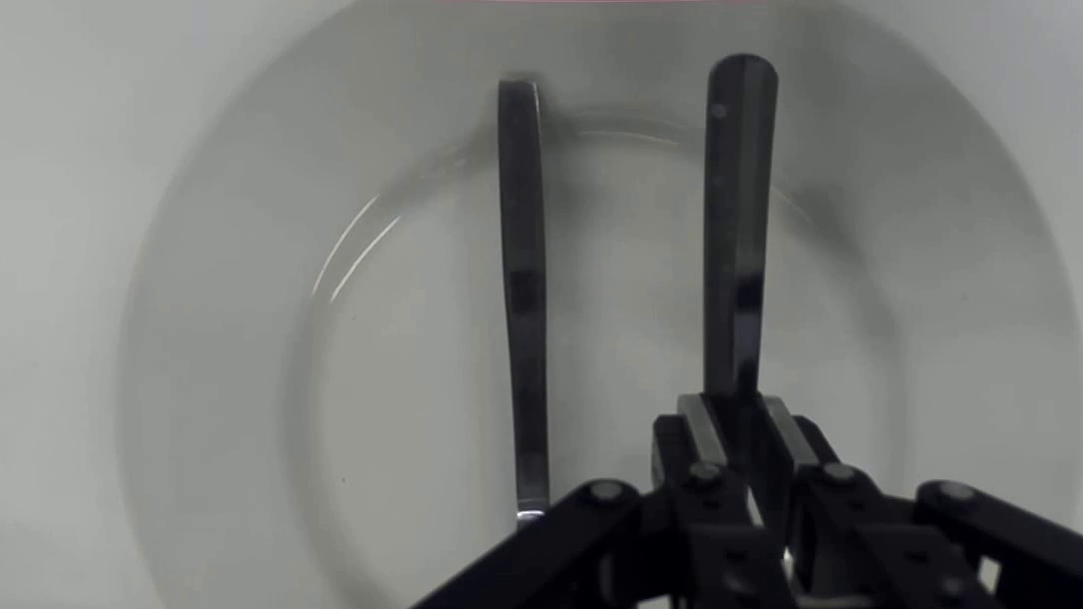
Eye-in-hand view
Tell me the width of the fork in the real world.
About 1.5cm.
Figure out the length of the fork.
About 7.9cm.
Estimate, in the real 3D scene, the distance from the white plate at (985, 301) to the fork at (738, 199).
About 7.8cm.
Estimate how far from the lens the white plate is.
About 18.2cm.
